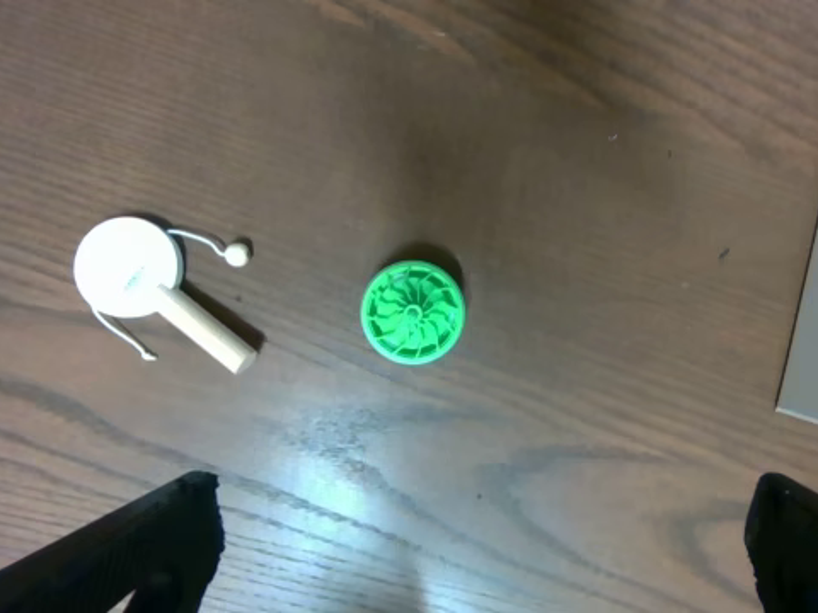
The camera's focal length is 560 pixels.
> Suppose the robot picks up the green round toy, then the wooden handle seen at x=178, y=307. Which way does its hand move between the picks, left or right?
left
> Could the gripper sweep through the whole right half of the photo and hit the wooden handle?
no
